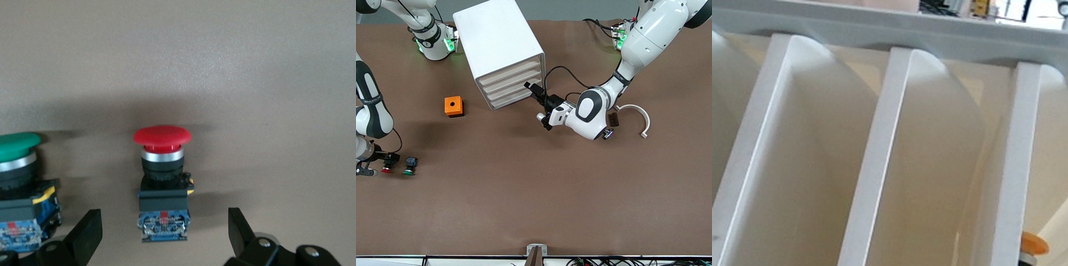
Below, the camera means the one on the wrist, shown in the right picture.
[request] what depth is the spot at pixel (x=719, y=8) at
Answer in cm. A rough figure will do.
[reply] Approx. 28 cm.
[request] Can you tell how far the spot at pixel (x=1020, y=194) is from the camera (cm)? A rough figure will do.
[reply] Approx. 23 cm.
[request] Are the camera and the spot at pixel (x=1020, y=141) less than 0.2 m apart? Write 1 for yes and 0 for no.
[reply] 0
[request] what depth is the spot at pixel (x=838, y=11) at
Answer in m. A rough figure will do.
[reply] Approx. 0.27 m.
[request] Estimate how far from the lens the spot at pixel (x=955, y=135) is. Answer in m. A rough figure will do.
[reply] Approx. 0.34 m.
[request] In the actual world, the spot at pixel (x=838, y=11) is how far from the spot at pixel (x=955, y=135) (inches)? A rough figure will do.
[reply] Approx. 5 in.
